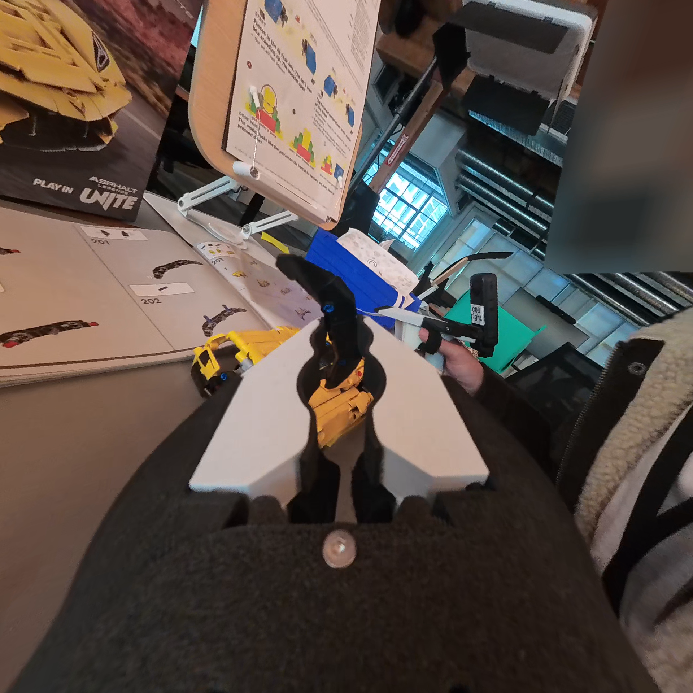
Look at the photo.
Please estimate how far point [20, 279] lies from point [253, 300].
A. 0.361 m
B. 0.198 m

B

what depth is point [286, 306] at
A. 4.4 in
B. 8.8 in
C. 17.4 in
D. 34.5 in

C

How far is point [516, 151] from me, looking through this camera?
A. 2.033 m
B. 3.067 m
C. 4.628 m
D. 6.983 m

C

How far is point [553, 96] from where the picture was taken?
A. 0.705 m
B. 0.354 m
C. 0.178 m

A

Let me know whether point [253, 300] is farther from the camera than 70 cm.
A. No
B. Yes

A

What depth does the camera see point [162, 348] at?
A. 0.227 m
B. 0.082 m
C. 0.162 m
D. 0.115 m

A

